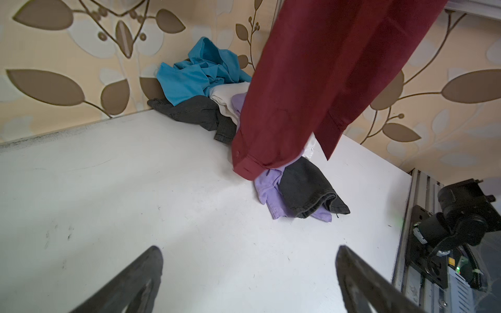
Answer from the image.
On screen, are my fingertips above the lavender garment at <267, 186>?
No
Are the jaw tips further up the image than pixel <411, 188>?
No
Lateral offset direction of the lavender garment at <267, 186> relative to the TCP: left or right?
Right
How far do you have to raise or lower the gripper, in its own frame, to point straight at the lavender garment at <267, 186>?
Down: 14.8 centimetres
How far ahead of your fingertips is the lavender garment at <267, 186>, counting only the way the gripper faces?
26.2 centimetres
